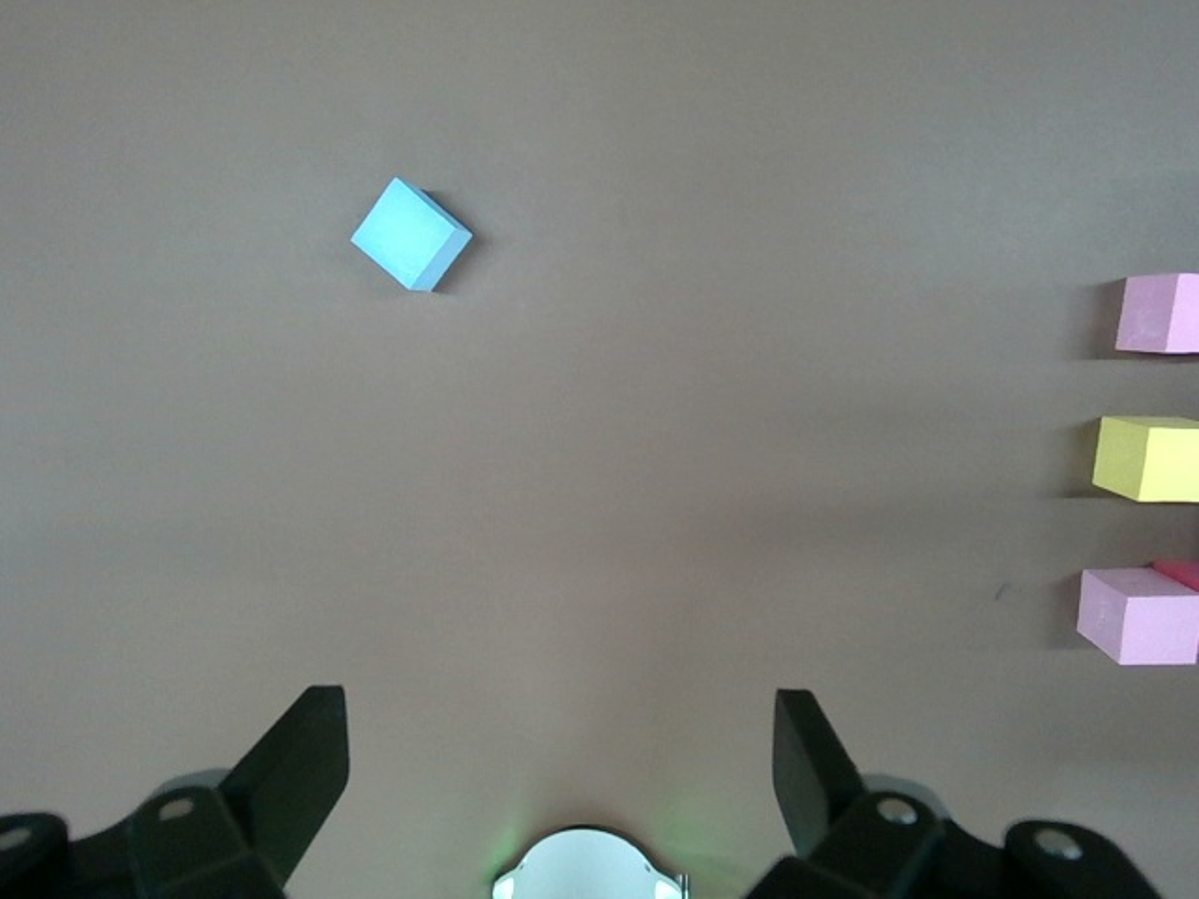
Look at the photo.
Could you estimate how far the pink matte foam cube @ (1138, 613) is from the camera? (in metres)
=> About 0.588 m.
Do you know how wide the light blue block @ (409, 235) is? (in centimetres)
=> About 7.0 cm.
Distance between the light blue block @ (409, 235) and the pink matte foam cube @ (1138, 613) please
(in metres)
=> About 0.658 m.
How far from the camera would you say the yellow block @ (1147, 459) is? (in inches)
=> About 22.2 in.
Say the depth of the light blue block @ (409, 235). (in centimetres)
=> About 55.6 cm.
